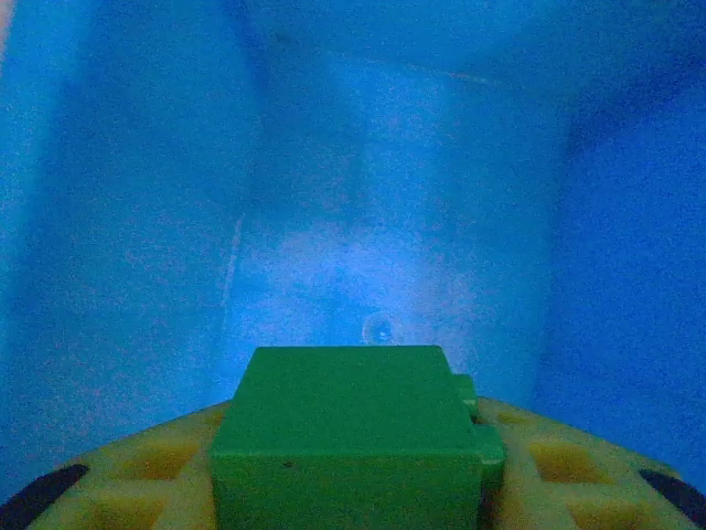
Query: Which has the lower depth value, point <295, 301> or the green brick @ <348, 432>?
Result: The green brick @ <348, 432>
Query: Point <61, 159> nearer to the lens than point <521, 213>? Return a boolean.
Result: True
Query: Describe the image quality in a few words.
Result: Grainy and slightly soft.
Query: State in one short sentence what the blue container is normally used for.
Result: It is normally used for holding or storing things.
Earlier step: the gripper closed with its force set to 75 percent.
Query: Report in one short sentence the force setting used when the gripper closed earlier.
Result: The gripper's force was set to 75 percent.
Query: Of point <190, 334> and point <68, 478>, which has the smaller depth?
Result: Point <68, 478>
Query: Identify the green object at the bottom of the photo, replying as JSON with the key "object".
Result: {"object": "toy building brick"}
